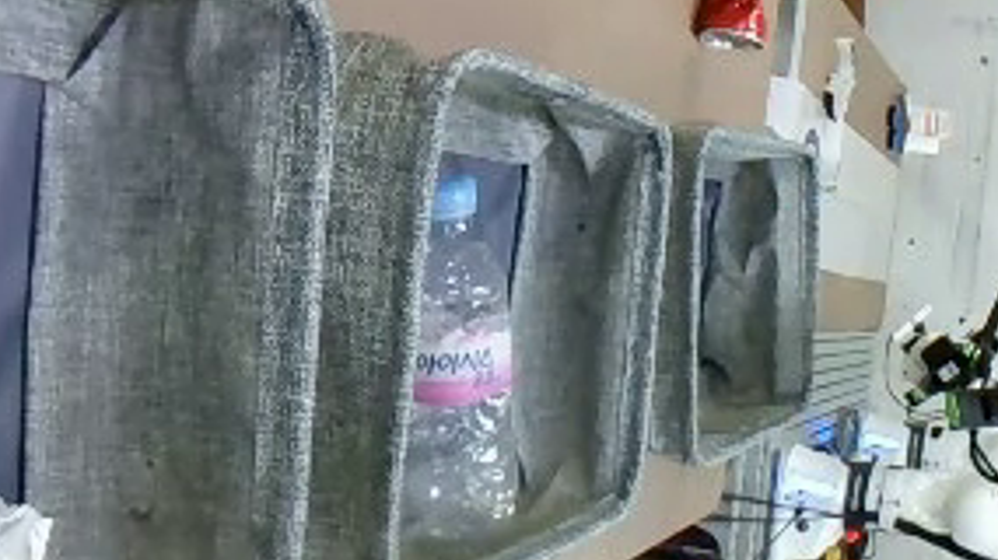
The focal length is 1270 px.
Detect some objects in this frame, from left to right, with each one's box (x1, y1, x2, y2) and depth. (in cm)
clear plastic water bottle: [403, 175, 518, 542], 58.6 cm
gray fabric storage basket: [655, 126, 819, 462], 101.4 cm

